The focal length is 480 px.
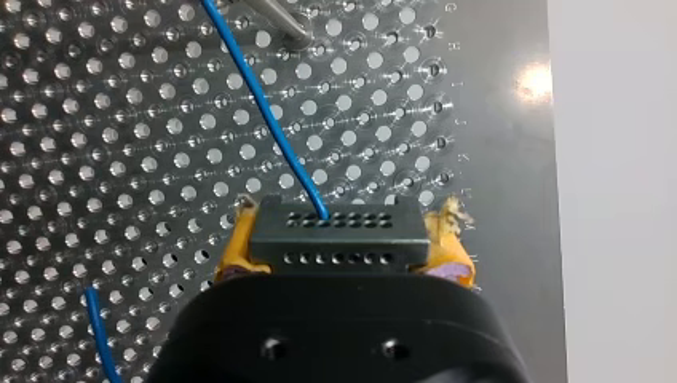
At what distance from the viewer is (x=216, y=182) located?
0.284m

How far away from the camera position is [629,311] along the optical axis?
0.929ft

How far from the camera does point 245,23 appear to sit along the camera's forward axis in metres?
0.265

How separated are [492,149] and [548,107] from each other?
0.118 ft

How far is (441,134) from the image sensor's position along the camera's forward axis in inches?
10.54

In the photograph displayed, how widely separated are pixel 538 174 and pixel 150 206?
227 millimetres

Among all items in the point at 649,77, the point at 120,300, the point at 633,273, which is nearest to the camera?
the point at 649,77

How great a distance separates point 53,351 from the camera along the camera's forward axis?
0.316m

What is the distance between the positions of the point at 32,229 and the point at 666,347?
0.394 m

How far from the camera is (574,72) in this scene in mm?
260

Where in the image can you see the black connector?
(336, 229)

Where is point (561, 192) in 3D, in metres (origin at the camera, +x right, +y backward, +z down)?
(0.127, -0.272, -0.003)

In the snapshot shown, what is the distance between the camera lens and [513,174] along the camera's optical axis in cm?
26.9

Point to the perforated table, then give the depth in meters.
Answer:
(120, 160), 0.287 meters

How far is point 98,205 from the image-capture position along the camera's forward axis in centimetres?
29.5

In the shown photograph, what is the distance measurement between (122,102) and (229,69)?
6.7 centimetres

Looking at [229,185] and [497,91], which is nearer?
[497,91]

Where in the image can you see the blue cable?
(264, 104)

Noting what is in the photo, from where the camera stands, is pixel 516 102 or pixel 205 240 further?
pixel 205 240

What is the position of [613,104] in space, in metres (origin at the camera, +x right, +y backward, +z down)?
(0.151, -0.262, -0.050)
